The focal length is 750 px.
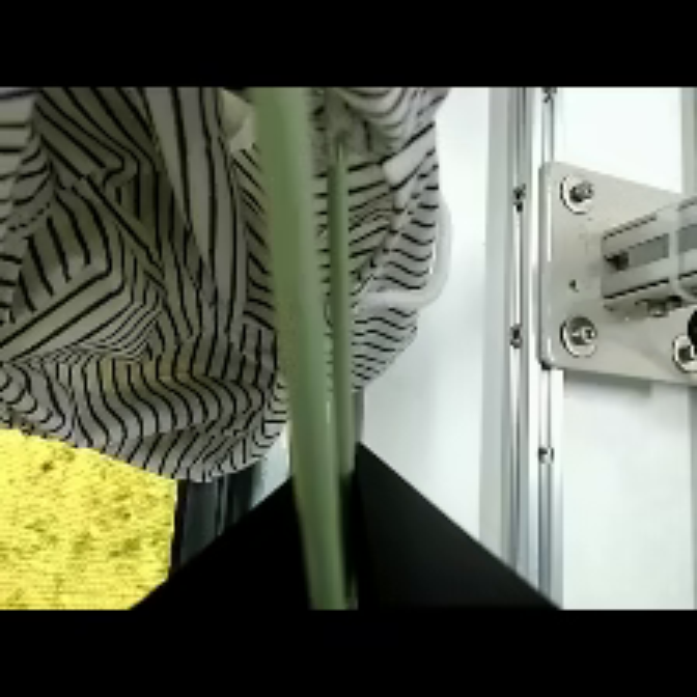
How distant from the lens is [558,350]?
338 mm

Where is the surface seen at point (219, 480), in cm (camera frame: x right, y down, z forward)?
(-4.1, 4.7, 28.9)

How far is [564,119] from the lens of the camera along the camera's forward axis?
14.62 inches

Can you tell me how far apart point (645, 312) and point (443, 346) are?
0.099 metres

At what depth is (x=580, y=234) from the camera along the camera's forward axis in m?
0.352

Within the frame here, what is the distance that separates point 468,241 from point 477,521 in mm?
128

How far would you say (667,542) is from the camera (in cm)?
37.1

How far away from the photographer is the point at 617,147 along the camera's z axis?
1.283ft

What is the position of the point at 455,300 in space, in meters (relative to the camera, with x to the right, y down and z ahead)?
(0.060, -0.027, 0.343)

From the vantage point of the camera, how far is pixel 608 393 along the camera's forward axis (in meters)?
0.369

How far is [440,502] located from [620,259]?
0.470 ft

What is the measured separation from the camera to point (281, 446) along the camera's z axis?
0.984 ft

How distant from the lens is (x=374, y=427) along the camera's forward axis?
31.7 centimetres

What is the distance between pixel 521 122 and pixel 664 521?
8.26 inches

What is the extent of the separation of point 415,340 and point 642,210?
140 millimetres

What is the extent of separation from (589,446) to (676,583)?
0.084 metres

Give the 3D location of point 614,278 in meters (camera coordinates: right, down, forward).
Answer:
(0.134, -0.038, 0.347)

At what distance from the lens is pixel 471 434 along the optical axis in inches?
13.19
